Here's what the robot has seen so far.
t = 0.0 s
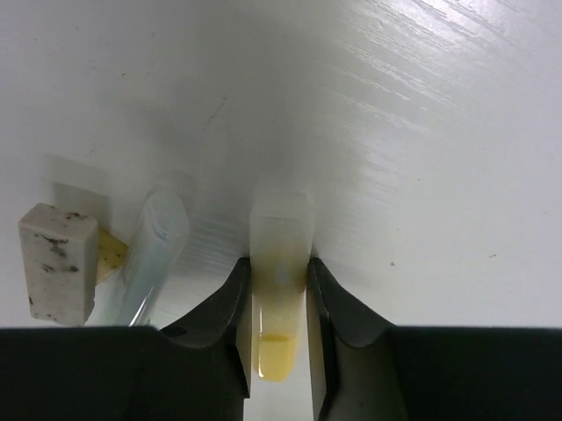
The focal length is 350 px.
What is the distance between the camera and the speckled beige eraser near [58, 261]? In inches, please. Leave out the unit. 4.6
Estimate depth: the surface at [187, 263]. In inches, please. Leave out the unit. 5.9
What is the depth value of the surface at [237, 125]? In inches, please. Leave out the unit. 4.2
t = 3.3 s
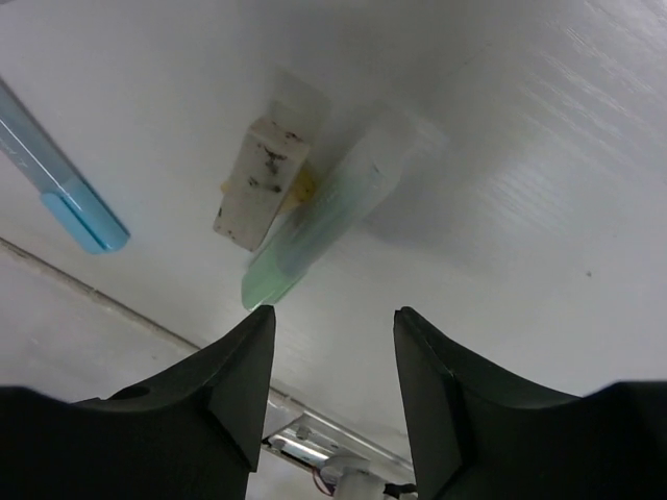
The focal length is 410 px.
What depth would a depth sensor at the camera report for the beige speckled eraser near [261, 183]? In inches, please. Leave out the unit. 5.7
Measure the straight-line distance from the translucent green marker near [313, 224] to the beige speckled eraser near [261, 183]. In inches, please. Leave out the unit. 1.2
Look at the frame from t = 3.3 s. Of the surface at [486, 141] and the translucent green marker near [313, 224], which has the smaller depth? surface at [486, 141]
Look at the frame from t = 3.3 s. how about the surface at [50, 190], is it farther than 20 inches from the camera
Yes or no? no
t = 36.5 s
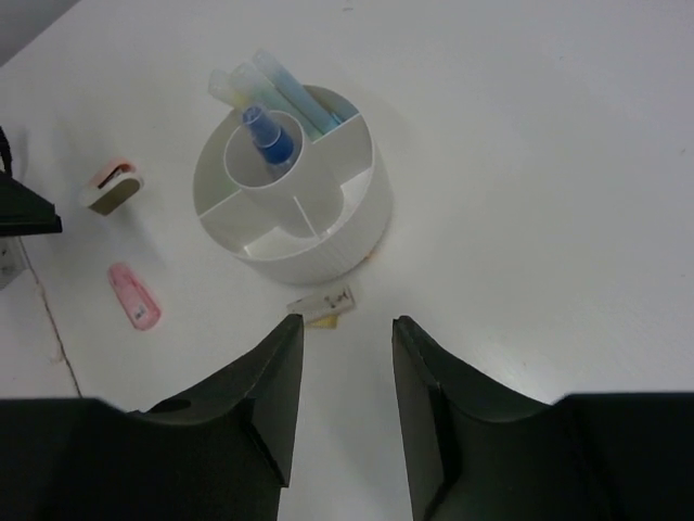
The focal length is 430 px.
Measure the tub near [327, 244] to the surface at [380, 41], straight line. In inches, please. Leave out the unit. 10.8
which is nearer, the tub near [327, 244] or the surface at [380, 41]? tub near [327, 244]
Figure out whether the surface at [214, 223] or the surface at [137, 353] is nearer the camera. surface at [214, 223]
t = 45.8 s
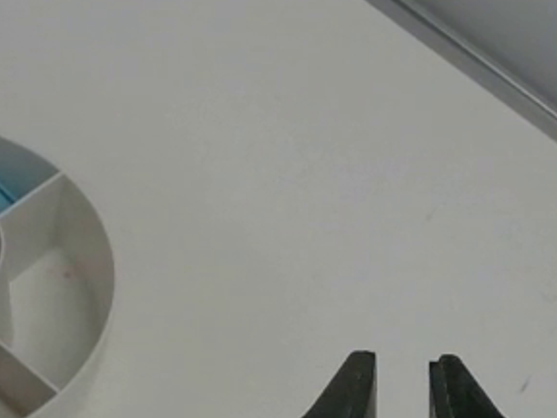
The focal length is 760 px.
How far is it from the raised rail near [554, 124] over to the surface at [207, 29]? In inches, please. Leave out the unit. 11.7
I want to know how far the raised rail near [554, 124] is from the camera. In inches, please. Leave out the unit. 25.0
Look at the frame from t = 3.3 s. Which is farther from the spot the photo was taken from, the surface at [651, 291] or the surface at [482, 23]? surface at [651, 291]
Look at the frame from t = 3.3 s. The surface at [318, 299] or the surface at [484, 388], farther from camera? surface at [318, 299]
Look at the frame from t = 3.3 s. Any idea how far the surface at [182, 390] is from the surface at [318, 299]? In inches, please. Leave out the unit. 5.8
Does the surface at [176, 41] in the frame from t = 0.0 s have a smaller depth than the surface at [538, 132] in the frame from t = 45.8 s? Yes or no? yes
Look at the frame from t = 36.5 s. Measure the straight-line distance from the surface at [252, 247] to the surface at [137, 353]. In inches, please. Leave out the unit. 6.3
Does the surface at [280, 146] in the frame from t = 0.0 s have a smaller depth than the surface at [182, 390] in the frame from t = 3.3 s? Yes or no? no
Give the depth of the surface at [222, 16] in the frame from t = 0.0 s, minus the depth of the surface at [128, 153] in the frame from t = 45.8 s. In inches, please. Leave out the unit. -15.9
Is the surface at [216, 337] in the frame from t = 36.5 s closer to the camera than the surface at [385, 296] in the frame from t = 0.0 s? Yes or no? no
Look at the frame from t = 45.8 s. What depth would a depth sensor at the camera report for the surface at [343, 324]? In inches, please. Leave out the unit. 18.4
